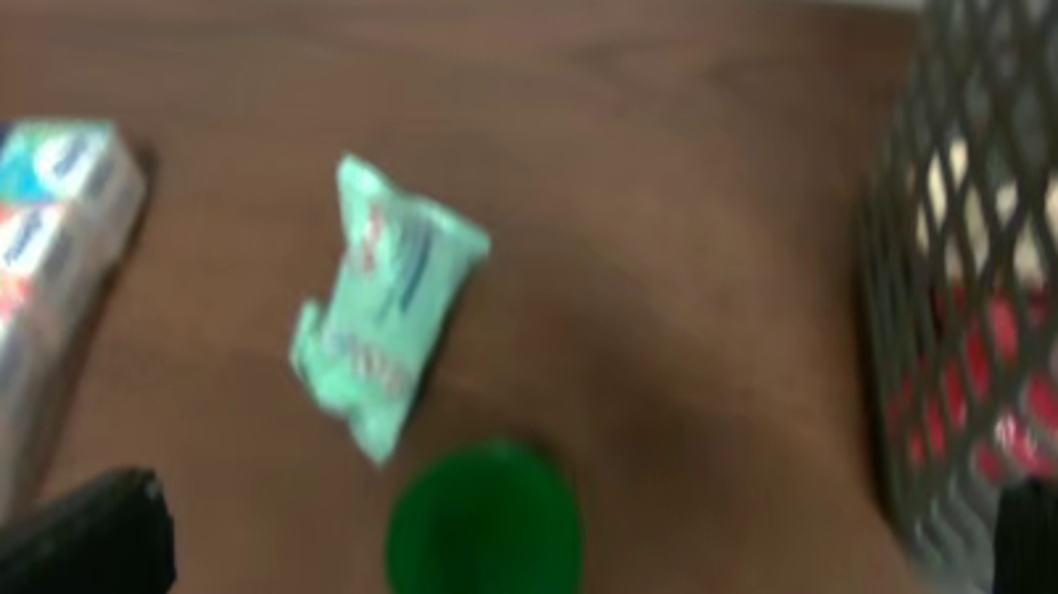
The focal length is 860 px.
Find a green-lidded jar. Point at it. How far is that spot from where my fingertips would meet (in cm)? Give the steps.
Where the fingertips would meet: pixel (568, 518), depth ~ 9.5 cm
Green-lidded jar: pixel (486, 534), depth ~ 28.3 cm
Ahead = object depth - fingertip depth = 28.3 - 9.5 = 18.8 cm
Right of the fingertips ~ -2.9 cm
Down from the fingertips ~ 7.2 cm
Distance = sqrt(ahead**2 + right**2 + down**2) = sqrt(18.8**2 + (-2.9)**2 + 7.2**2) = 20.3 cm
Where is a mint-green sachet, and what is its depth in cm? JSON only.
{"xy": [365, 341], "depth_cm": 37.1}
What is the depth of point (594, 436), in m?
0.396
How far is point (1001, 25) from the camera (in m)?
0.259
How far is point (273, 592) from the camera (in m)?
0.344
